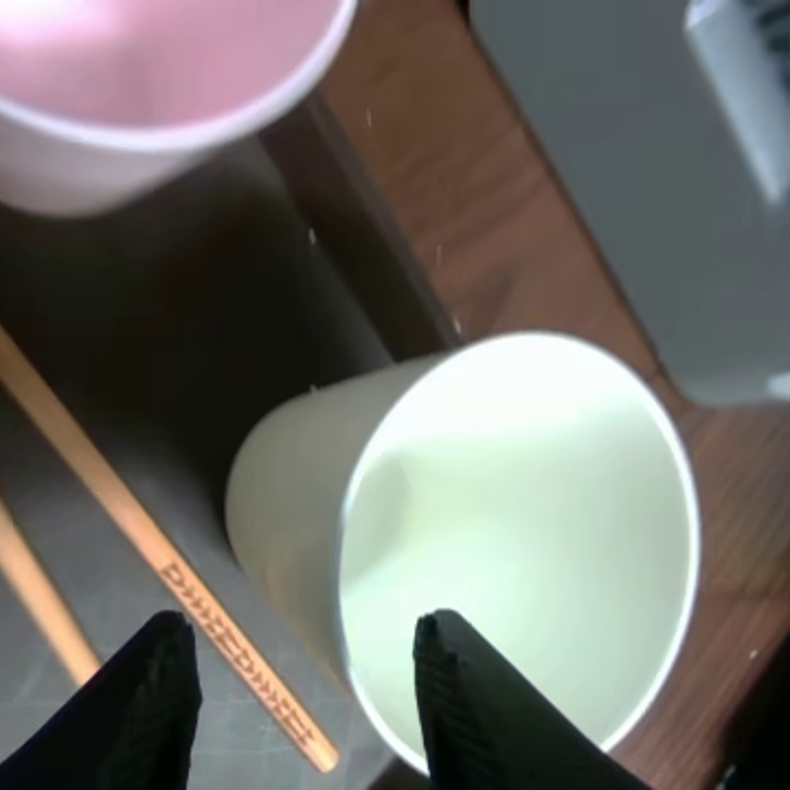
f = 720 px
In the direction the gripper is pointing, how far off is the cup at 466,483, in inches? 3.3 inches in the pointing direction.
From the jaws, how far left or right is the cup at 466,483, in inches? 1.7 inches right, more or less.
